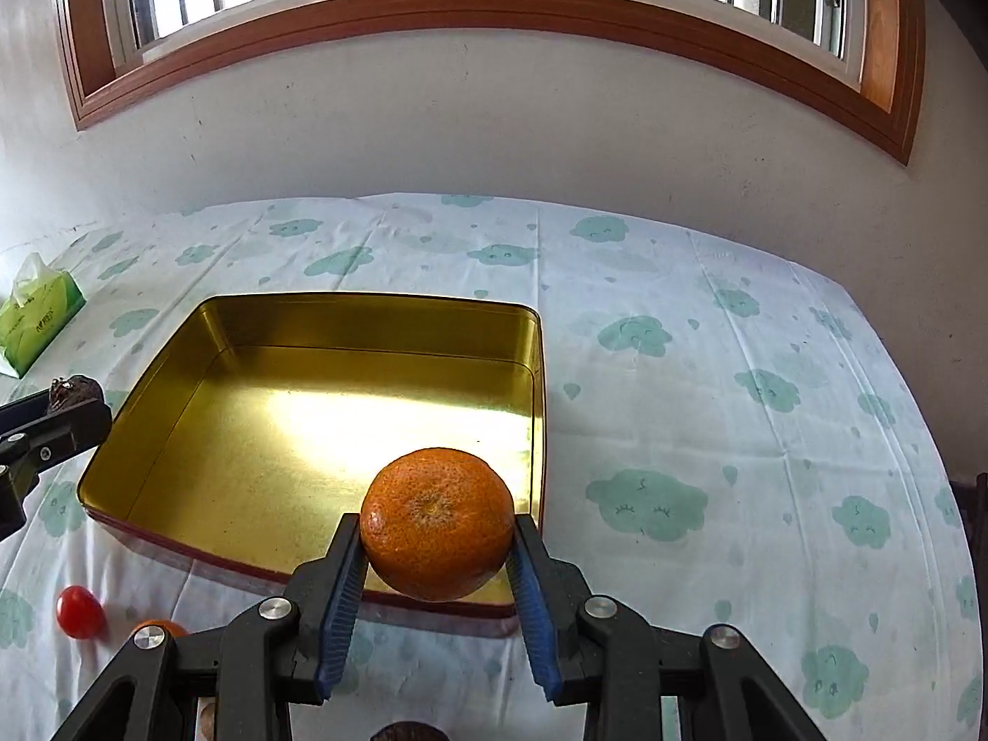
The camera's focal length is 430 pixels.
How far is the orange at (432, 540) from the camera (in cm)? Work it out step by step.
Real size ≈ 3.9 cm
Opposite edges: (423, 600), (448, 449)
Size in the image = √((448 − 423)² + (600 − 449)²) = 153 px
Distance = focal length × real size / size in the image = 430 × 3.9 / 153 = 11.0 cm
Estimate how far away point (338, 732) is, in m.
0.15
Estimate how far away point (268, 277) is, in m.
0.38
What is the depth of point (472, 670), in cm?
16.6
